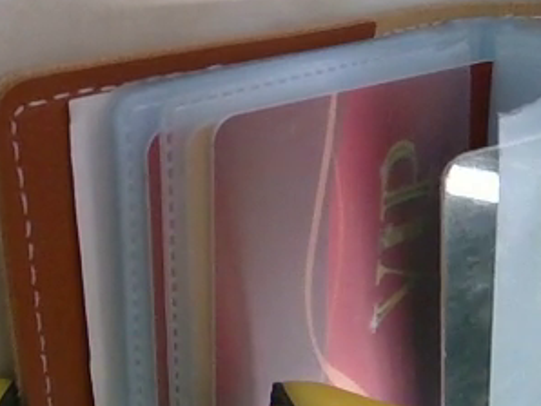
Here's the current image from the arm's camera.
### Tell me how far into the scene the red credit card at pixel <336, 256> sits, measured from the camera.
Around 10.0cm

### Tell me the distance from the camera to the surface at <509, 176>.
Around 10.0cm

### In the actual world, the surface at <11, 356> is how far from the red credit card at pixel <336, 256>?
Around 4.5cm

